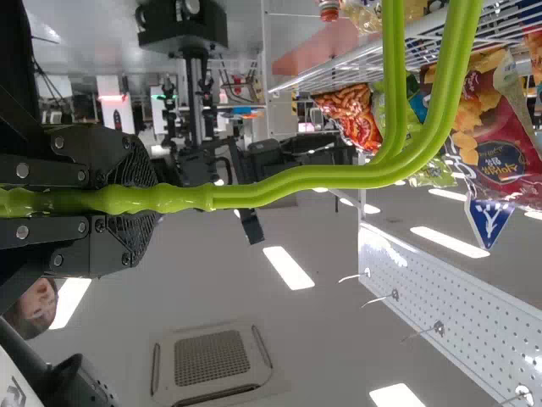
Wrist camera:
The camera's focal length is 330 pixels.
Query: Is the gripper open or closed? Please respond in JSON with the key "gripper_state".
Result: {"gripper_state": "closed"}
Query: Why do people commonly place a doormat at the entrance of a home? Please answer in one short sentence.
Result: It allows people to wipe dirt and moisture from their shoes before entering.
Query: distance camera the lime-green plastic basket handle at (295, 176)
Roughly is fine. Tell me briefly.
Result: 14 cm from the camera.
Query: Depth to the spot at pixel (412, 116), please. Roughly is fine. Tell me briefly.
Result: Roughly 56 cm.
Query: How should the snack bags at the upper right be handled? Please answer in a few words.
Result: Gently, without crushing the contents.
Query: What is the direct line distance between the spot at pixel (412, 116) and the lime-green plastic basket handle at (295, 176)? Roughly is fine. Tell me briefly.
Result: Around 50 cm, point to point.
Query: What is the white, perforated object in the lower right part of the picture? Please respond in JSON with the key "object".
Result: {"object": "pegboard panel with metal hooks"}
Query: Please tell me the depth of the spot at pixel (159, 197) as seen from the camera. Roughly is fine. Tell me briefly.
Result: Its depth is about 13 cm.
